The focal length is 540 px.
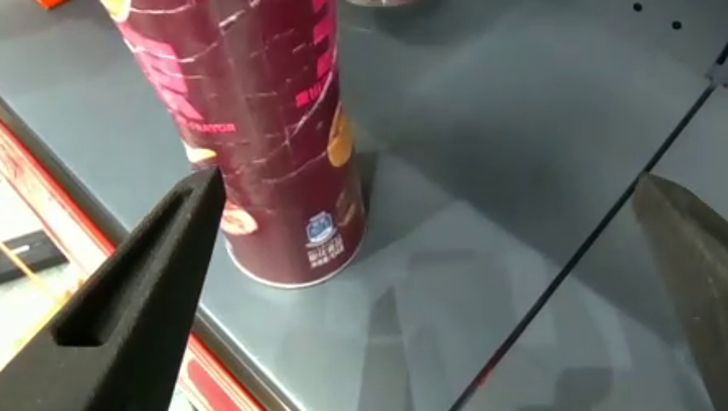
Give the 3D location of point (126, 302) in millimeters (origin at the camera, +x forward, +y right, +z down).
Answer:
(86, -37, 15)

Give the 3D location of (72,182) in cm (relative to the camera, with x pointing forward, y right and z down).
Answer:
(30.1, -15.9, -1.3)

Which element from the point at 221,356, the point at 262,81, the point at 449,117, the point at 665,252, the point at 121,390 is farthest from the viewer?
the point at 449,117

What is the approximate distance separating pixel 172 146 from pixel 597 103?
24.3cm

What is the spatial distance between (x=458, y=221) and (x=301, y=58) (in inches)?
5.97

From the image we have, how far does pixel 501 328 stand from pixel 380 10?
232mm

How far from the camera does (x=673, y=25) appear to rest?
0.304 metres

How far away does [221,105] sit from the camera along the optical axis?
14.7cm

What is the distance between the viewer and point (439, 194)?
0.927 ft

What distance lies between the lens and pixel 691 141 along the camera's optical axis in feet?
0.933

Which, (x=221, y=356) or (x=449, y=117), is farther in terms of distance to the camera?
(x=449, y=117)

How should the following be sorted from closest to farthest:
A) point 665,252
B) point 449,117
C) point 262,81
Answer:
point 665,252 → point 262,81 → point 449,117

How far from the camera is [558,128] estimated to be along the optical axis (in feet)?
0.978

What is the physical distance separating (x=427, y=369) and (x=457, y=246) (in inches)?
2.49

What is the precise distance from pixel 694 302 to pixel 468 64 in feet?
0.846

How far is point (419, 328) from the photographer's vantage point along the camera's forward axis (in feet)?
0.801

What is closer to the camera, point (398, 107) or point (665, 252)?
point (665, 252)

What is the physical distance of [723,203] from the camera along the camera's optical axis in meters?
0.265

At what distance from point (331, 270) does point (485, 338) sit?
76 millimetres

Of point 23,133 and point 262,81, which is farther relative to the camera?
point 23,133

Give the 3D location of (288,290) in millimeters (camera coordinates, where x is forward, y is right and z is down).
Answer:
(258, -35, 41)

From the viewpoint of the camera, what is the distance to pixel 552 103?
0.307 meters

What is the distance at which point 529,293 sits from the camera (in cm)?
24.9
